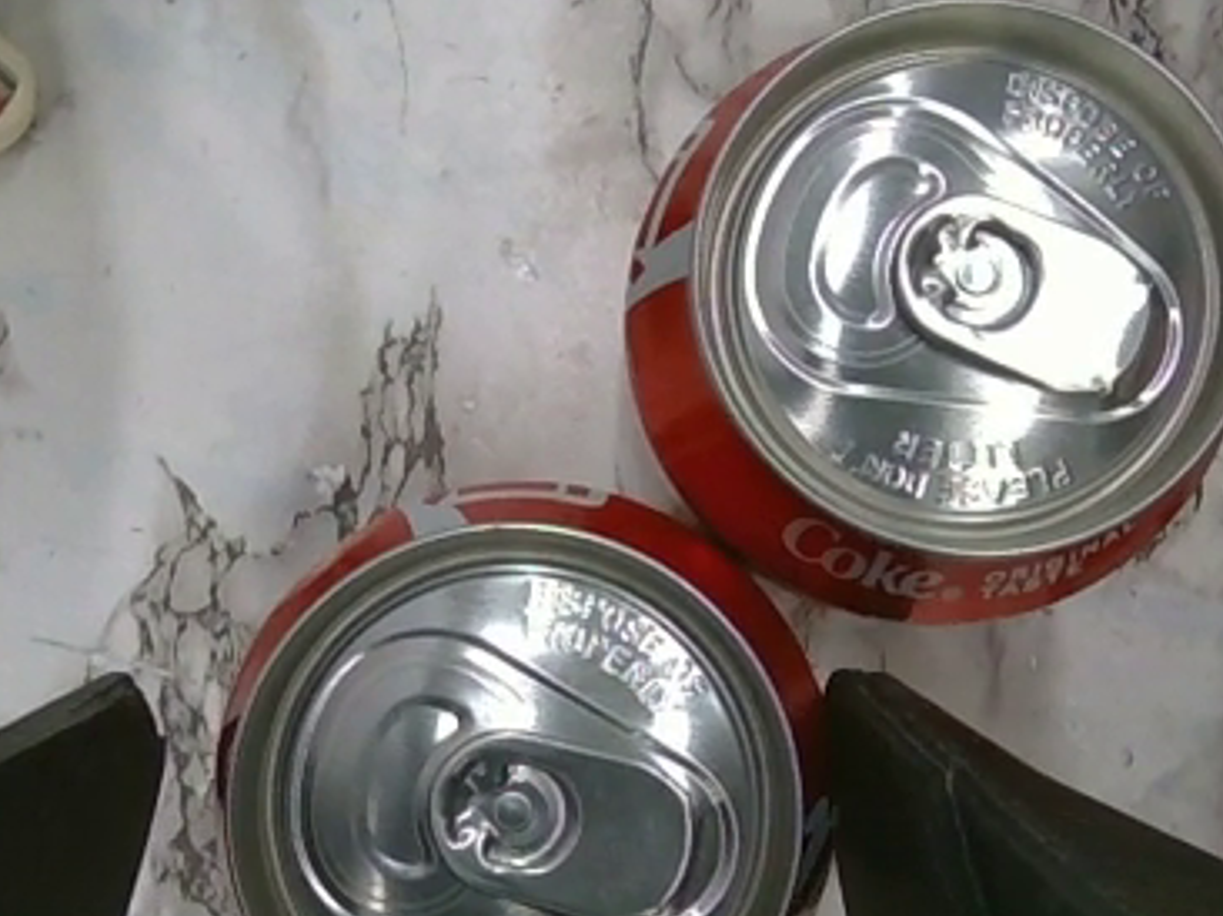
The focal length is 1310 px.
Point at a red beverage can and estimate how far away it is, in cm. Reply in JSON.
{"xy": [519, 743], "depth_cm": 12.1}
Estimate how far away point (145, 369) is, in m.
0.243
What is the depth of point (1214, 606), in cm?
23.3
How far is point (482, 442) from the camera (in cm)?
24.0
